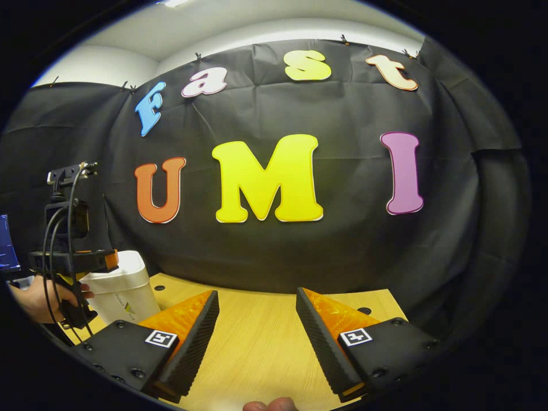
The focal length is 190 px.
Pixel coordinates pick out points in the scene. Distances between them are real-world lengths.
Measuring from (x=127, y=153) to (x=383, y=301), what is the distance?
4.846 feet

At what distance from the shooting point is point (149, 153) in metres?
0.697

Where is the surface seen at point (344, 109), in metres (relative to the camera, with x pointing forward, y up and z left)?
(0.551, 0.400, -0.266)

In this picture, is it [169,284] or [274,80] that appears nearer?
[274,80]

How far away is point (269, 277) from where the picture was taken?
66.1 cm

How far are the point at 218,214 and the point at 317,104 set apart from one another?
0.597 m

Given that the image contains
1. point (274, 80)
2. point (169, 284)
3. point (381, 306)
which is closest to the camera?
point (381, 306)

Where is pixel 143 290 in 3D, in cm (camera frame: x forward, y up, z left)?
(31.9, -23.8, 31.8)

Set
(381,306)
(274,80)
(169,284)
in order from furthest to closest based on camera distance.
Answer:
(169,284)
(274,80)
(381,306)

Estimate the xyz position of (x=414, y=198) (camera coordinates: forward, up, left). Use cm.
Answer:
(50.2, 3.1, -49.7)

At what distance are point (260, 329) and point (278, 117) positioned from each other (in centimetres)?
83.4

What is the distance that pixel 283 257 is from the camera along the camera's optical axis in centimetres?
62.2

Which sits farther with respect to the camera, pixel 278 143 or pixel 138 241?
pixel 138 241

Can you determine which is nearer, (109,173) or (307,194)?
(307,194)

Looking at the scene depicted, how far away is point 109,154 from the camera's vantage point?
76.4 centimetres

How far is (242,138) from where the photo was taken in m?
0.616

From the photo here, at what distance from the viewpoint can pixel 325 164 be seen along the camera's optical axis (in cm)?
56.4

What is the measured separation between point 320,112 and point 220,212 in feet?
1.826

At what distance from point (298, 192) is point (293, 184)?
33 mm

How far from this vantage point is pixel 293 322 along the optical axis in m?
0.501

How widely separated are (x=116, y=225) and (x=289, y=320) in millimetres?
1073

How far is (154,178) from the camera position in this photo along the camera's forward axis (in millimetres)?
693

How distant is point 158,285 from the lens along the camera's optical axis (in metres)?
0.685
